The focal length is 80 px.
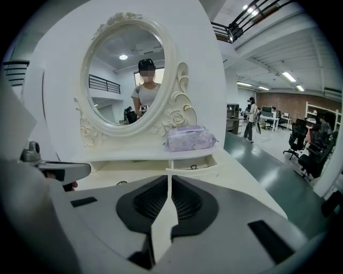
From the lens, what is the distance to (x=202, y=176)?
0.659 feet

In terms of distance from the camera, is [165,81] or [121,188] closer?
[121,188]

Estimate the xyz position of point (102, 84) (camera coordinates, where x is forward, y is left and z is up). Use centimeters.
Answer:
(304.3, 362.6, 273.7)

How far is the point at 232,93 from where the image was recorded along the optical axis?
2.856 metres

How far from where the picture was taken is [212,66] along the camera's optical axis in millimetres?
291

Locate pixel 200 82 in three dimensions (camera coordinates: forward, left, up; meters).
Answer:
(0.316, -0.135, 0.246)

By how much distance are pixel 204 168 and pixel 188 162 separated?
4.50 inches

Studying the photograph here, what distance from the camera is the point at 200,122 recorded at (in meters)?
0.380

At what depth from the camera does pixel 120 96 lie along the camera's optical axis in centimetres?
374.3

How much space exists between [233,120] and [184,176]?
3881 mm

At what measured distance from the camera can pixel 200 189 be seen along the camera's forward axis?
0.062m

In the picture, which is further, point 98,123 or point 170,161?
point 98,123

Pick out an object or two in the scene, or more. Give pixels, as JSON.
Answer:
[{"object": "standing person", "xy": [251, 119]}]

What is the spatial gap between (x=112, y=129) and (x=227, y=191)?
0.437m

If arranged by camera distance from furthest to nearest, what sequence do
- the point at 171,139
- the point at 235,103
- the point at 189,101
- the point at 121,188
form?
the point at 235,103, the point at 189,101, the point at 171,139, the point at 121,188

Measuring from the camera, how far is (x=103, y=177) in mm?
281

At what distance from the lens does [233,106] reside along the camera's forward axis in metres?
2.938

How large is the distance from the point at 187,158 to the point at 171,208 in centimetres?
15.1
